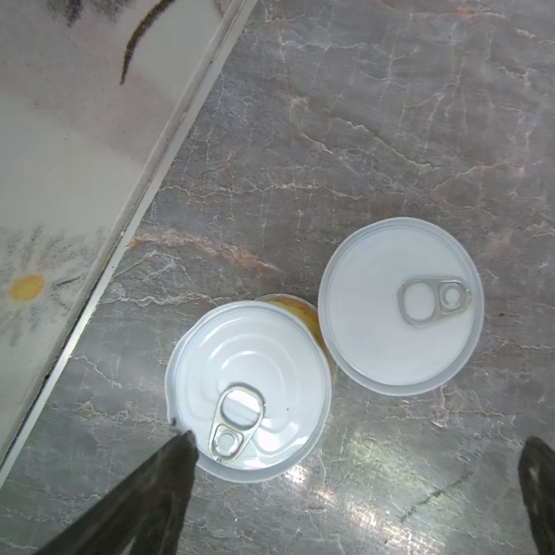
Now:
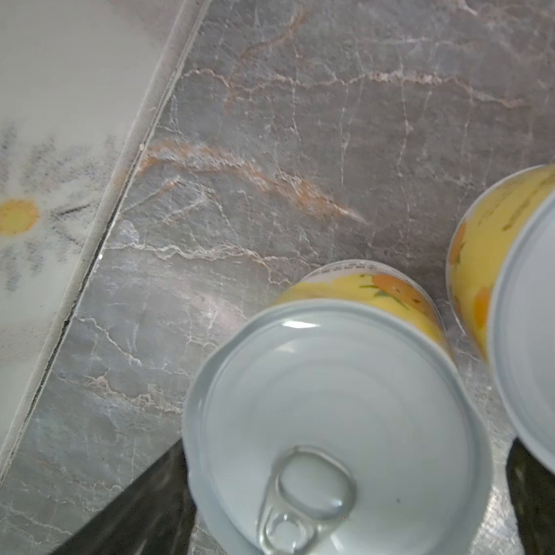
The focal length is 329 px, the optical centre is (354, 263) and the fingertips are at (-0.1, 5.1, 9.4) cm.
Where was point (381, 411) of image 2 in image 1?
[276, 361]
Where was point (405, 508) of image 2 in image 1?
[292, 413]
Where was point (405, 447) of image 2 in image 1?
[289, 378]
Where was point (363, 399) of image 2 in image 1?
[266, 355]
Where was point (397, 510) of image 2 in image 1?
[287, 415]
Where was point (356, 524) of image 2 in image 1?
[265, 429]
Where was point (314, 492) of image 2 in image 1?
[241, 413]
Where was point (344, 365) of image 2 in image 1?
[255, 337]
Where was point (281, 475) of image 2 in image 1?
[222, 406]
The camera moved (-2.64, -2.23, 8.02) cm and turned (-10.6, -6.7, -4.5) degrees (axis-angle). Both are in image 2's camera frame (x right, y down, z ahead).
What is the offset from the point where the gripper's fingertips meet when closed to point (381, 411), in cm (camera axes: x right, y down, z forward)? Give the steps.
Match in image 1: (276, 361)
Lens distortion: small
Corrected for the turn = (276, 361) rotated by (10.6, 6.7, 4.5) degrees = (313, 292)
Disparity in y = 292 − 411 = -119 px
Pixels from centre = 292 − 263 = 29 px
Depth = (focal length × move down − pixels from centre × move ahead) ÷ disparity = (329 × (-2.23) − 29 × 8.02) ÷ (-119) = (-733.67 − 232.58) ÷ (-119) = -966.25 ÷ (-119) = 8.1 cm
Right of the camera ≈ 0.7 cm
Down from the camera ≈ 3.4 cm
From the fingertips = (right, down, depth) − fingertips = (0.7, 3.4, 8.1) − (-0.1, 5.1, 9.4) = (0.8, -1.7, -1.3) cm
Between the fingers? no
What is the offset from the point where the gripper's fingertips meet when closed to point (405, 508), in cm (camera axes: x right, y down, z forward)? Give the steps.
Match in image 1: (292, 413)
Lens distortion: small
Corrected for the turn = (292, 413) rotated by (10.6, 6.7, 4.5) degrees = (325, 339)
Disparity in y = 339 − 508 = -169 px
Pixels from centre = 339 − 263 = 76 px
Depth = (focal length × move down − pixels from centre × move ahead) ÷ disparity = (329 × (-2.23) − 76 × 8.02) ÷ (-169) = (-733.67 − 609.52) ÷ (-169) = -1343.19 ÷ (-169) = 7.9 cm
Right of the camera ≈ 1.2 cm
Down from the camera ≈ 5.5 cm
From the fingertips = (right, down, depth) − fingertips = (1.2, 5.5, 7.9) − (-0.1, 5.1, 9.4) = (1.3, 0.4, -1.5) cm
Between the fingers? yes
